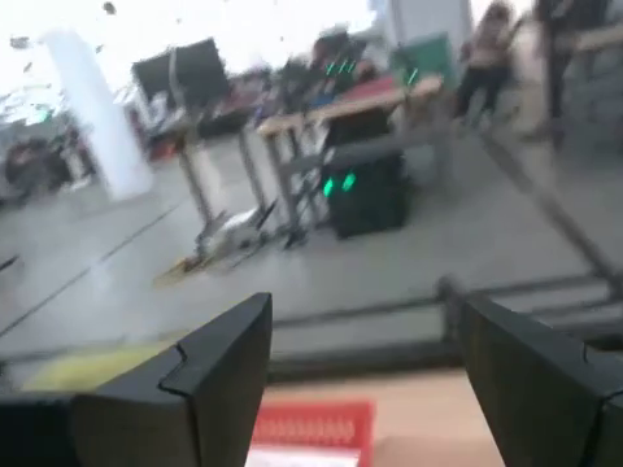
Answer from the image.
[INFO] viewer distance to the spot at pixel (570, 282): 179.9 cm
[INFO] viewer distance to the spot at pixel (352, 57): 309.7 cm
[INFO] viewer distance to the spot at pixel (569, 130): 286.3 cm
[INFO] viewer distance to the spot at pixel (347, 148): 293.2 cm
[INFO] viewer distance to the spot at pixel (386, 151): 273.5 cm
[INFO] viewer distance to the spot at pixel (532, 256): 206.6 cm
